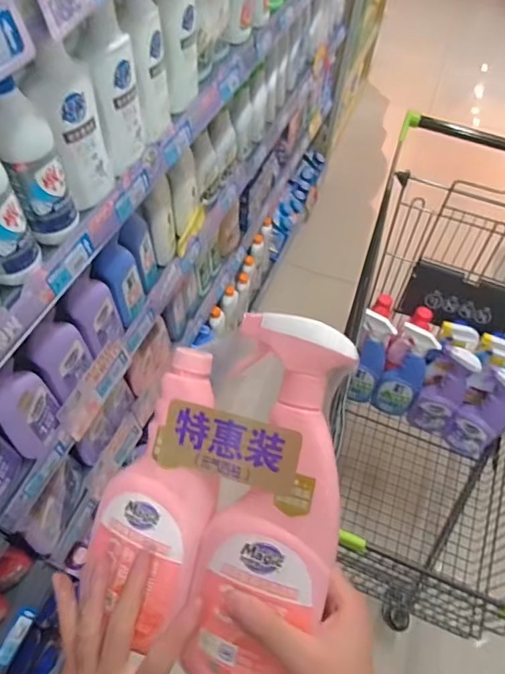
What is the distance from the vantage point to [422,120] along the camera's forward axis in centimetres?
112.3

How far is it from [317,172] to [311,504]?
88.54 inches

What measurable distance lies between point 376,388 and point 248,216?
0.72 metres

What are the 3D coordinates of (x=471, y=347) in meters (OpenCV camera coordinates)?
(0.502, 0.024, 1.093)

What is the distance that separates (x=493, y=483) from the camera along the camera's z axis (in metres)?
1.14

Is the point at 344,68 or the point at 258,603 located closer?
the point at 258,603

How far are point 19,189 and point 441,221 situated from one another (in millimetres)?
903

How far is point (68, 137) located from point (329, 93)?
1842 millimetres

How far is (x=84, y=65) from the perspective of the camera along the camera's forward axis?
61.8 cm

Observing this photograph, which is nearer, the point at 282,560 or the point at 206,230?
the point at 282,560

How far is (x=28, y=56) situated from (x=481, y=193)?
933 millimetres

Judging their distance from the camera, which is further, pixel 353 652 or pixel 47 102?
pixel 47 102

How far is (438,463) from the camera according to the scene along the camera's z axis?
119.2cm

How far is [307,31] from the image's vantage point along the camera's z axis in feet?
5.19

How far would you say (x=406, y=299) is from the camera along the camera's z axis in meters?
1.23

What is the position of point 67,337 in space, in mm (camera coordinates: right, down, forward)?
(-308, 1, 791)

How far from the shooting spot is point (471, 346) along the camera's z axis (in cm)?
109.4

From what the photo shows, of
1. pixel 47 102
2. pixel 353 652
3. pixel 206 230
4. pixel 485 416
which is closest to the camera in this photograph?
pixel 353 652

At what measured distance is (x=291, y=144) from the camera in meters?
1.87

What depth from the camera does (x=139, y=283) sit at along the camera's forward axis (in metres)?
0.97

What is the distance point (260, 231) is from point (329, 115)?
0.91 metres

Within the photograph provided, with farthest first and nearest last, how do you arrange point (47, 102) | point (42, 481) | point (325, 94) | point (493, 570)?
point (325, 94)
point (493, 570)
point (42, 481)
point (47, 102)

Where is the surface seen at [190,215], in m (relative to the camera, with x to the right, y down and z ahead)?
(-0.144, -0.283, 1.108)
